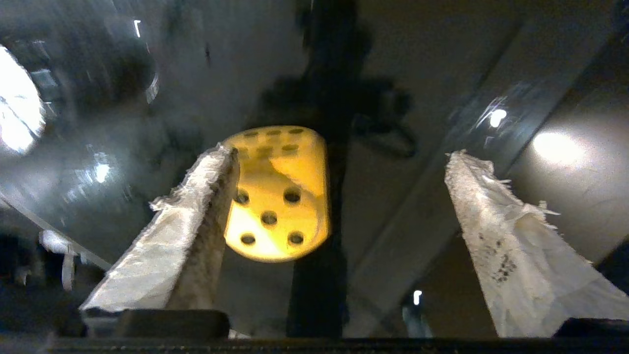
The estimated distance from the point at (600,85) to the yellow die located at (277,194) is eighteen centimetres.
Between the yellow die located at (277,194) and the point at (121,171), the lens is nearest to the yellow die located at (277,194).
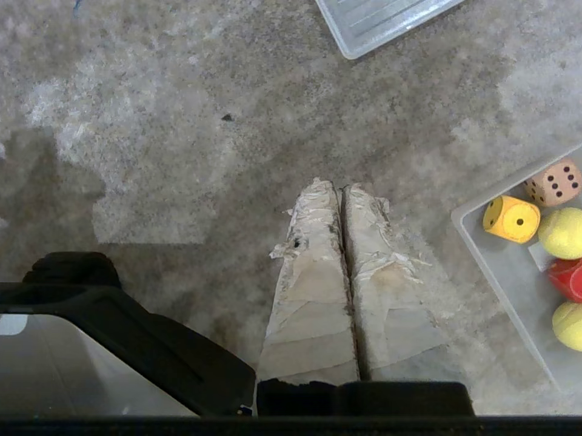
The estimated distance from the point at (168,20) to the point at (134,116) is fourteen centimetres.
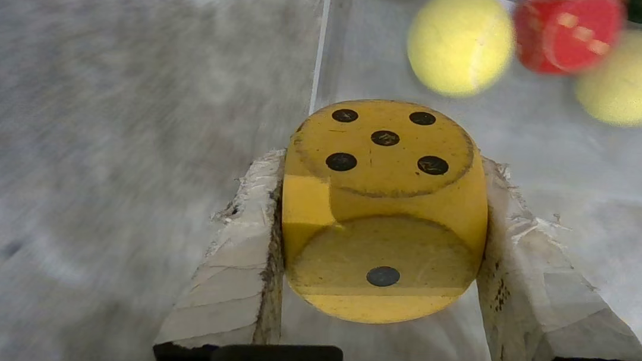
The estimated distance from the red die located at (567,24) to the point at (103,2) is thirty centimetres.
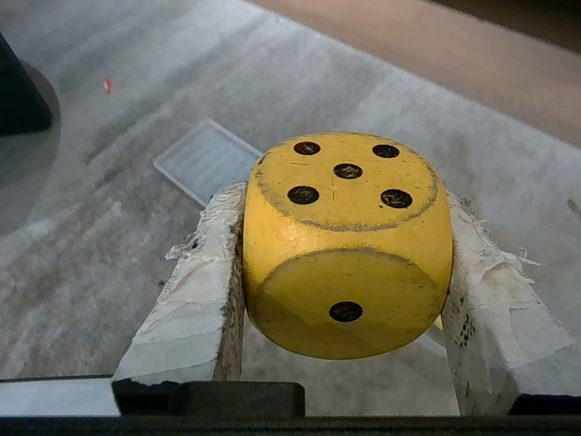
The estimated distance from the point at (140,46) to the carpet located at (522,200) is one hundred fourteen centimetres.
